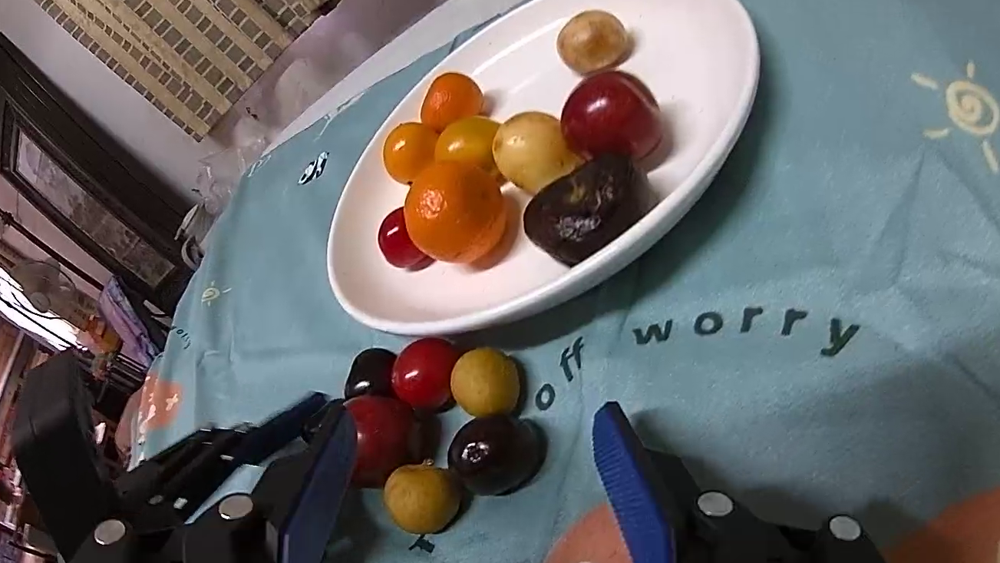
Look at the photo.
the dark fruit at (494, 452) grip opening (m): 0.032
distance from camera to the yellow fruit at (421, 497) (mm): 151
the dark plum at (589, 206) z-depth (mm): 152
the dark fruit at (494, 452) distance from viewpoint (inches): 5.6
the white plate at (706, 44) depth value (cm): 18.0
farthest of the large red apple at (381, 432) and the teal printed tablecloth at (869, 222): large red apple
